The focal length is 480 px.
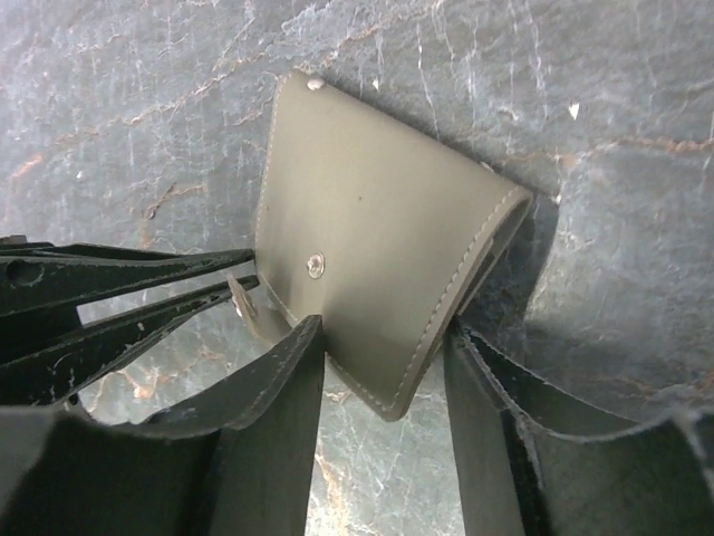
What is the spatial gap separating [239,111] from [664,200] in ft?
0.589

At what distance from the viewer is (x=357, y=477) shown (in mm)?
180

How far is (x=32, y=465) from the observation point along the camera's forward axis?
34 millimetres

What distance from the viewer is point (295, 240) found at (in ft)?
0.578

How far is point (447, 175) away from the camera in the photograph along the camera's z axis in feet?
0.431

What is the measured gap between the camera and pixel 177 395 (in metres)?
0.266

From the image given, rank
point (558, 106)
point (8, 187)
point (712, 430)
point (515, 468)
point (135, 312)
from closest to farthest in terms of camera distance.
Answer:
point (712, 430)
point (515, 468)
point (558, 106)
point (135, 312)
point (8, 187)

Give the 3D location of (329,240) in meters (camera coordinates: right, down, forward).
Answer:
(-0.009, -0.009, 0.161)

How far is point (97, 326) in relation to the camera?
167 mm

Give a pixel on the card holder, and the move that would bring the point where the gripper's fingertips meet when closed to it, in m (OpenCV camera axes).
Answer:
[375,257], offset (-0.002, -0.020, -0.005)

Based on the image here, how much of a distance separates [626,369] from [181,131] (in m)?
0.234

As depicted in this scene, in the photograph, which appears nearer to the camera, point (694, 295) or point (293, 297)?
point (694, 295)

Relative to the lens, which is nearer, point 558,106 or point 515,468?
point 515,468

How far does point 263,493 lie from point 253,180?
0.545 feet

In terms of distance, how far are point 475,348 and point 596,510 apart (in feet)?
0.218

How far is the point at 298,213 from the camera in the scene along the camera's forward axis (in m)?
0.174

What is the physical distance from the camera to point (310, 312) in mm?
169

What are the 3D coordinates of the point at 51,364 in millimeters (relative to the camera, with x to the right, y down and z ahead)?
(-93, 30, 153)
